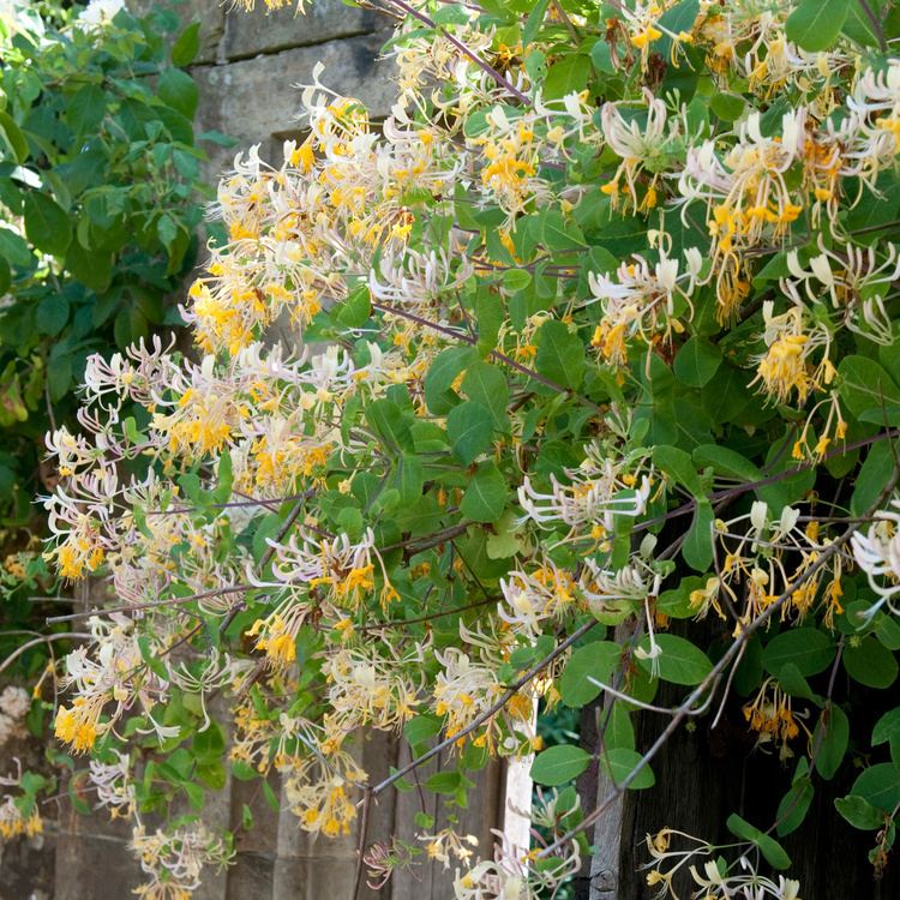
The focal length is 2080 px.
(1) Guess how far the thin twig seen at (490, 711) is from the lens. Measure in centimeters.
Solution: ~124.8 cm
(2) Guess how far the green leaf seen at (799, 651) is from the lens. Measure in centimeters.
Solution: ~135.5 cm
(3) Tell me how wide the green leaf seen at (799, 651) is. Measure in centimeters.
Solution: ~3.1 cm
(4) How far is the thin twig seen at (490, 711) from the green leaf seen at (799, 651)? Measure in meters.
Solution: ~0.232 m
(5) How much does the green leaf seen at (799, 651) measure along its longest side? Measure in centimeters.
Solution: ~4.7 cm
